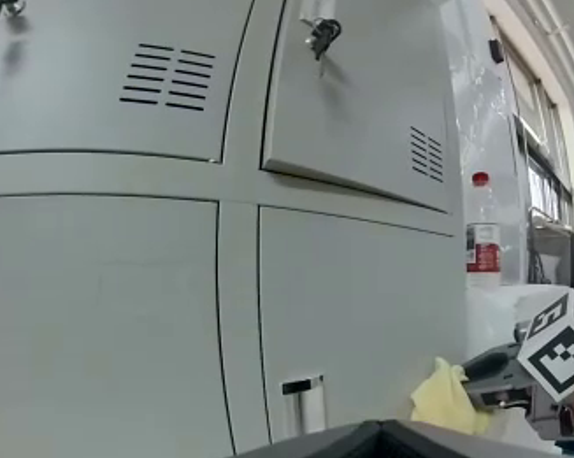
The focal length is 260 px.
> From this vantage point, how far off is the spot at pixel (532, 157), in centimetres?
231.8 centimetres from the camera.
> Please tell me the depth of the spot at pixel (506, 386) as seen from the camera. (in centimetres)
Depth: 17.0 centimetres.
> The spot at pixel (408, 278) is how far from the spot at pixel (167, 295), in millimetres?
Somewhere around 237 millimetres.
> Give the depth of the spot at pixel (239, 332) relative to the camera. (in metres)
It's roughly 0.202 metres from the lens.
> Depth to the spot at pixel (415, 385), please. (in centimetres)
The camera is 25.2 centimetres from the spot at pixel (415, 385).
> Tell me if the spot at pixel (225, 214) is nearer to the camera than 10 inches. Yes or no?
Yes.
